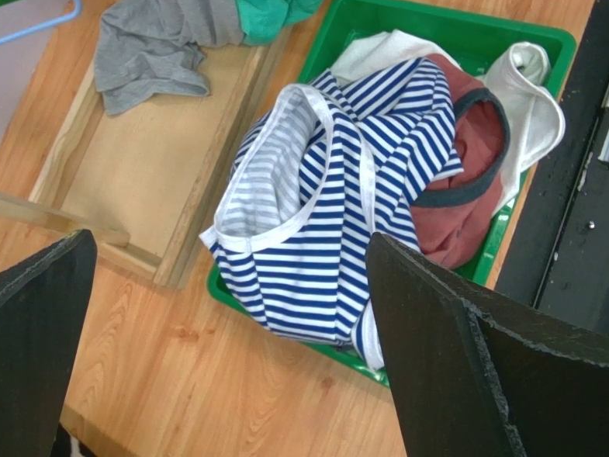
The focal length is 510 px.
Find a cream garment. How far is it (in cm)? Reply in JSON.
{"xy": [517, 75], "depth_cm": 45.7}
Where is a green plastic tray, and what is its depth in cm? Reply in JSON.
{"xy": [475, 36], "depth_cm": 52.5}
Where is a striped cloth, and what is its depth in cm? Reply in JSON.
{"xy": [344, 153], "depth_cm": 39.7}
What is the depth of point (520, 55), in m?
0.484
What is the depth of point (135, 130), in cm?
69.0
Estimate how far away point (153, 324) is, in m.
0.614
